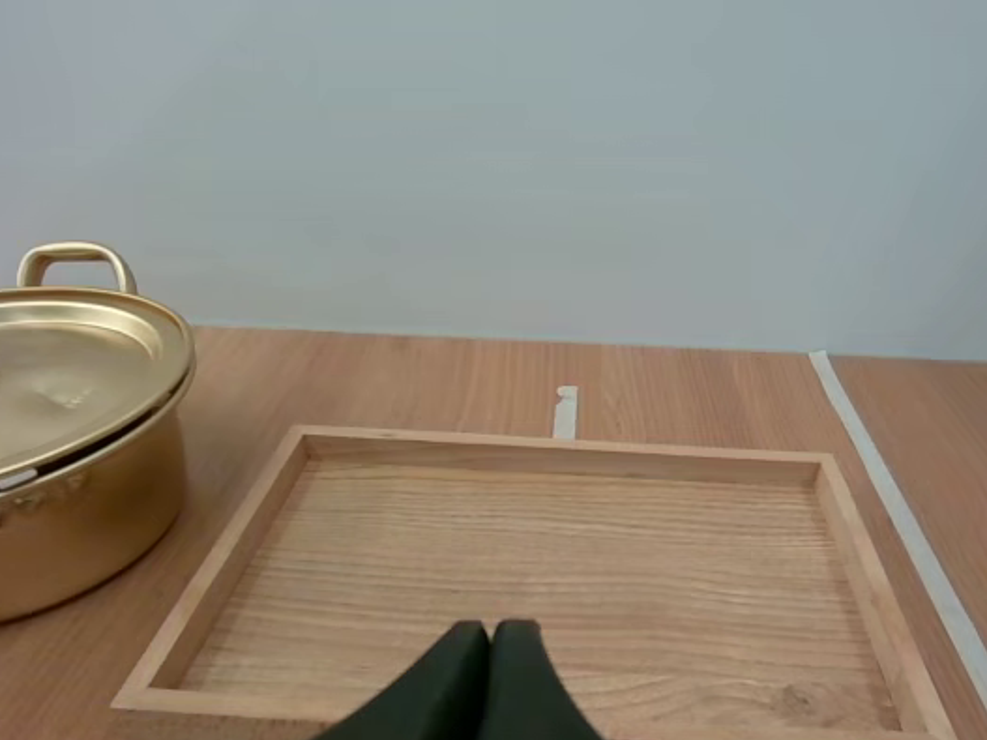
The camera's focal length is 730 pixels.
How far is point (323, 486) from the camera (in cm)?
33.6
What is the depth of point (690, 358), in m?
0.47
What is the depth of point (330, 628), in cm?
26.8
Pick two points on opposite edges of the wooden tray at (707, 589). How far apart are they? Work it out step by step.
Real span ≈ 26.0 cm
Edge pixels: (187, 589), (907, 630)
Apparent span = √((907 - 187)² + (630 - 589)²) = 721 px
